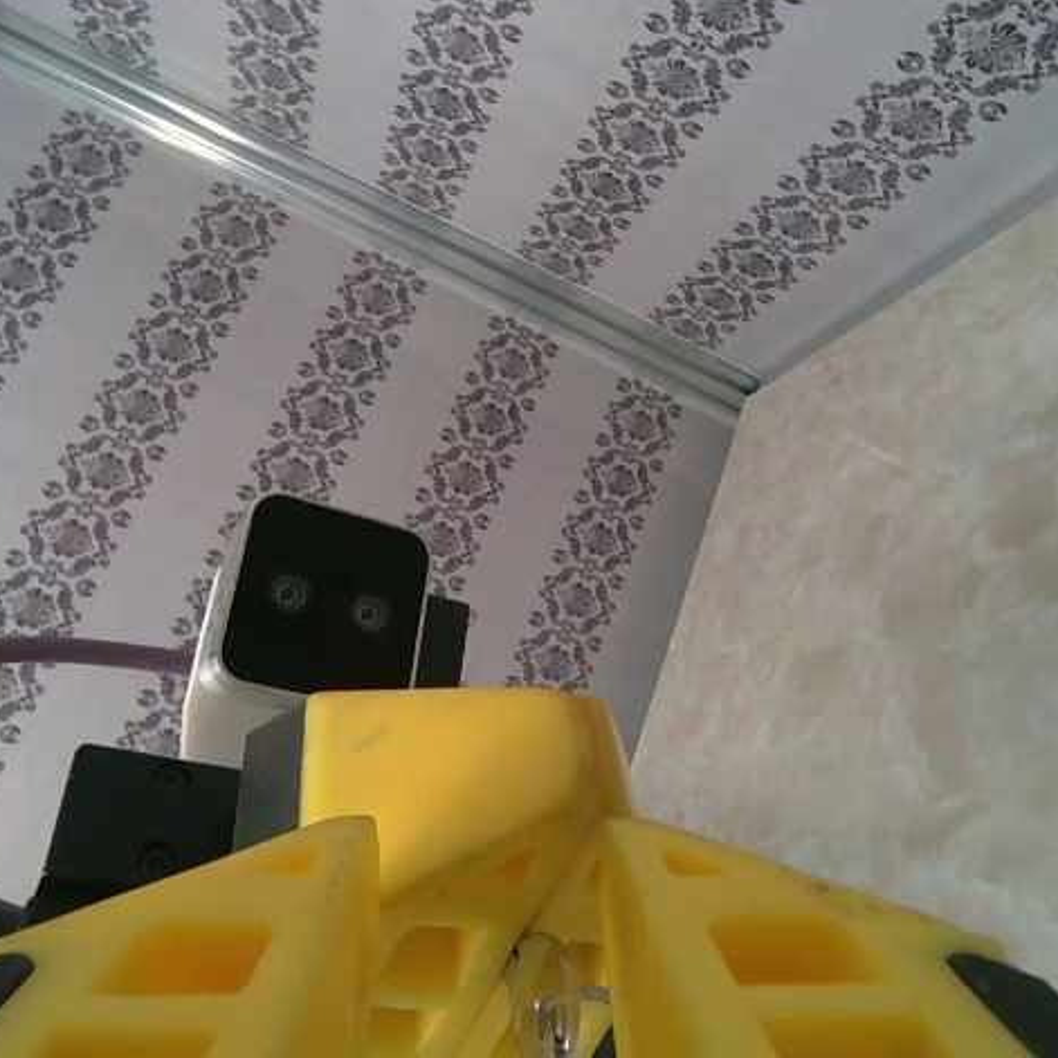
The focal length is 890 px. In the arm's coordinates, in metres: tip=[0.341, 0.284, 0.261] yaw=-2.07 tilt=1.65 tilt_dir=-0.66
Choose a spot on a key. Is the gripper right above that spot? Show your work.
Key: at (551, 1011)
Going straight down, the gripper lands at: (493, 862)
Offset right in the image ≈ -0.019 m (measured parallel to the ground, though from here the point appears right of the landing spot)
Offset up in the image ≈ 0.005 m (measured parallel to the ground, though from here the point appears below the landing spot)
Image right, in the arm's axes = (cos(yaw), sin(yaw)) = (cos(-2.07), sin(-2.07)) = (-0.479, -0.878)
Image up, in the arm's axes = (-sin(yaw), cos(yaw)) = (0.878, -0.479)
Move = offset right × image right + offset up × image up = -0.019 × (-0.479, -0.878) + 0.005 × (0.878, -0.479) = (0.013, 0.014) m
New position = tip + move = (0.341, 0.284) + (0.013, 0.014) = (0.354, 0.298) m
Length of the move = √(0.013² + 0.014²) = 0.019 m
Lined up (within 0.02 m)? 0.019 < 0.02, so yes
